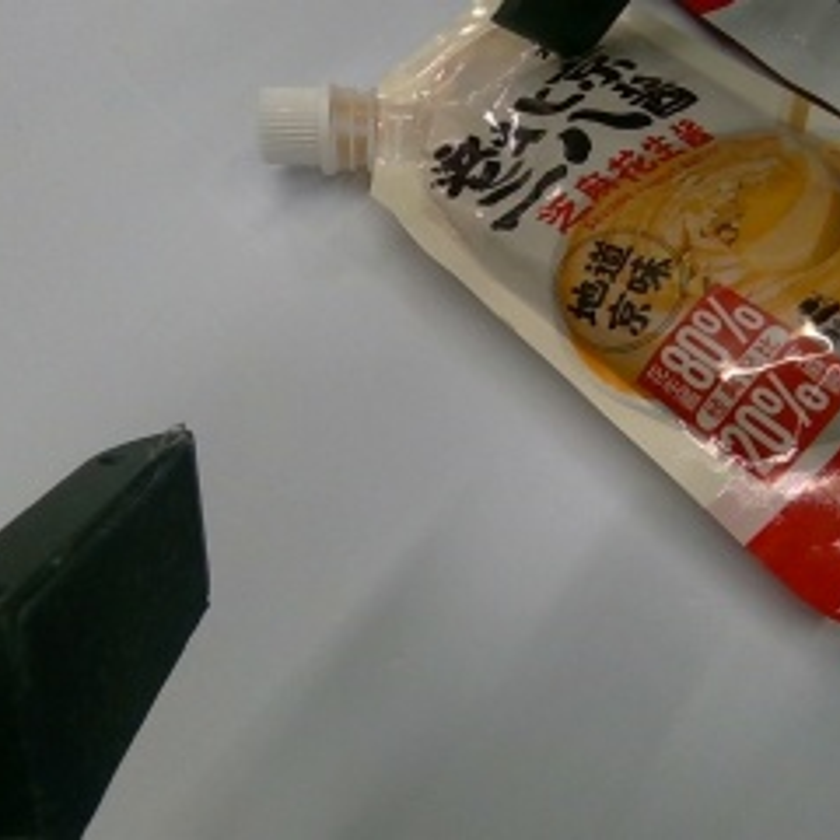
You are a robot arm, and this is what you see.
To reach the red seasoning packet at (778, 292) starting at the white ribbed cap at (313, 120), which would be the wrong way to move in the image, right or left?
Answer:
left
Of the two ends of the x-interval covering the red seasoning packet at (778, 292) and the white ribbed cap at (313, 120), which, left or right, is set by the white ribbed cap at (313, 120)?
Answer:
left
